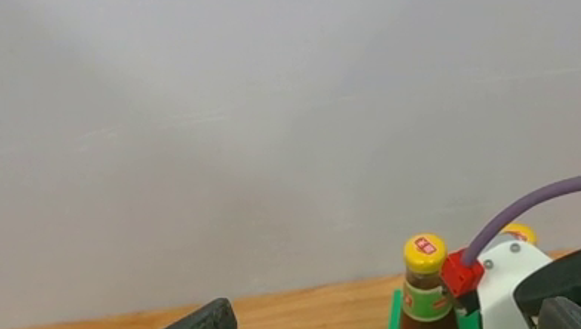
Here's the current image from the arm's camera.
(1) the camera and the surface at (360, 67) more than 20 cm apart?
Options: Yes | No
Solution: Yes
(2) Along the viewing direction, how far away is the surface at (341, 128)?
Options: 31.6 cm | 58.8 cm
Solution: 58.8 cm
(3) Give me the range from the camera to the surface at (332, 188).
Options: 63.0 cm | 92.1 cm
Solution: 63.0 cm
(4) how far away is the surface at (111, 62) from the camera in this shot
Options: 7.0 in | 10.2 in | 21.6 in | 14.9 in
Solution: 21.6 in
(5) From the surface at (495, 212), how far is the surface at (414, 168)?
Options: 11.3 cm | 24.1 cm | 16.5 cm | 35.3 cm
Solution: 11.3 cm
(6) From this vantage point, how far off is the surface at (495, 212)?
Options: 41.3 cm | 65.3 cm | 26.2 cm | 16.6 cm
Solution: 65.3 cm
